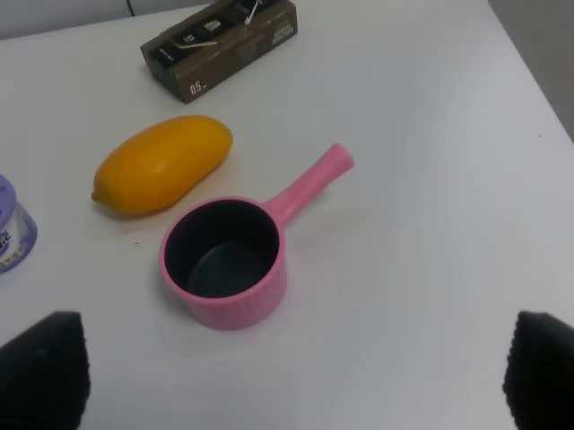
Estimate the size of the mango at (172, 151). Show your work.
Real size ≈ 11.1 cm
Endpoints: (110, 207), (211, 118)
Size in the image = √((211 - 110)² + (207 - 118)²) = 135 px
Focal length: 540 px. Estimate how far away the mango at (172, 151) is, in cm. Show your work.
Distance from the camera = focal length × real size / size in the image = 540 × 11.1 / 135 = 44.4 cm
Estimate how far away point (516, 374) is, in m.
0.113
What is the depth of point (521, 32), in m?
0.675
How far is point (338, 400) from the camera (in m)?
0.353
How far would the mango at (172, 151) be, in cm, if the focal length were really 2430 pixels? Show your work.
Distance from the camera = focal length × real size / size in the image = 2430 × 11.1 / 135 = 199.8 cm
